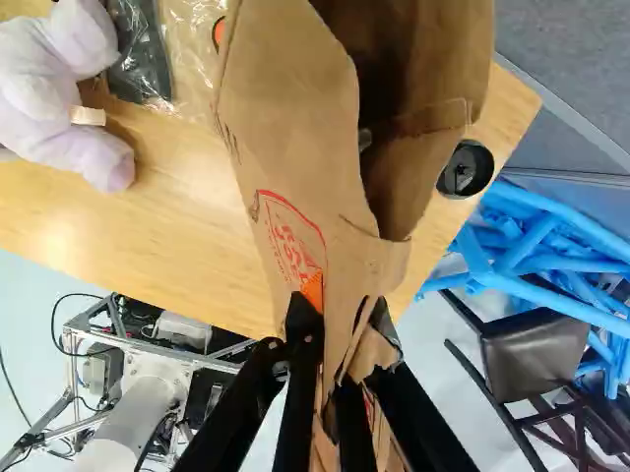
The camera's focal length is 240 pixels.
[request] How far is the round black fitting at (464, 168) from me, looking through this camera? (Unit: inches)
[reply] 14.5
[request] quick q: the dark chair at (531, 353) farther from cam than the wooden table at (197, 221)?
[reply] yes
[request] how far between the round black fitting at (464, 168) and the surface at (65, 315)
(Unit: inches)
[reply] 73.8
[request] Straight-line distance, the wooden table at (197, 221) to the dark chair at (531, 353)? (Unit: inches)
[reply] 48.0
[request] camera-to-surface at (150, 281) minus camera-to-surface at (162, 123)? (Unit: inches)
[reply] 3.1
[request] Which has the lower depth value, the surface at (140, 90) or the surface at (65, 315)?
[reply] surface at (140, 90)
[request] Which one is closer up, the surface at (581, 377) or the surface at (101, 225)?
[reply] surface at (101, 225)
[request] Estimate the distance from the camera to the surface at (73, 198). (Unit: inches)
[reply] 14.7
